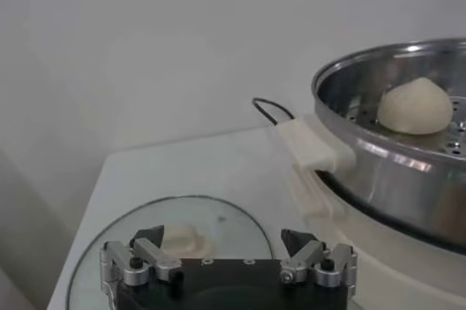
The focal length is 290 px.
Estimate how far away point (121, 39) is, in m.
0.551
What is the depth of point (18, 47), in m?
0.540
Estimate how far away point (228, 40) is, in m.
0.571
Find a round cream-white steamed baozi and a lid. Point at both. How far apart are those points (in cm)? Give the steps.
Round cream-white steamed baozi: pixel (415, 112), depth ≈ 31.5 cm
Lid: pixel (227, 226), depth ≈ 43.7 cm
Gap in the image plane ≈ 24.9 cm
Depth gap = 43.7 − 31.5 = 12.2 cm
Distance = √(gap in the image plane² + depth gap²) = √(24.9² + 12.2²) = 27.7 cm
